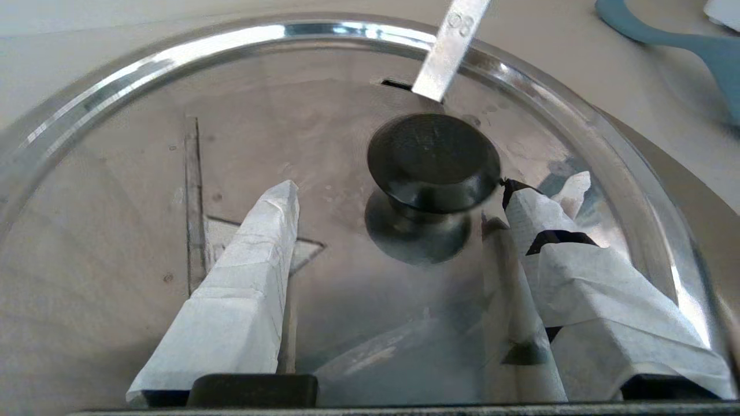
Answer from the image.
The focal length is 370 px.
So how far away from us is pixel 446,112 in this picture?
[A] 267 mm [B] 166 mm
B

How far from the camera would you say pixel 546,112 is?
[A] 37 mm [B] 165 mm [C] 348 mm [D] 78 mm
B

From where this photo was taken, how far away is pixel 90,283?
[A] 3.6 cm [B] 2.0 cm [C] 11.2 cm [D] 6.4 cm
C

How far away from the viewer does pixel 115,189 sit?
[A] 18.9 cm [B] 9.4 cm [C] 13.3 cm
C

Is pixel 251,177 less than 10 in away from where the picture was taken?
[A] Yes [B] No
A

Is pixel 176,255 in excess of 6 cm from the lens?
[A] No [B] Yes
B

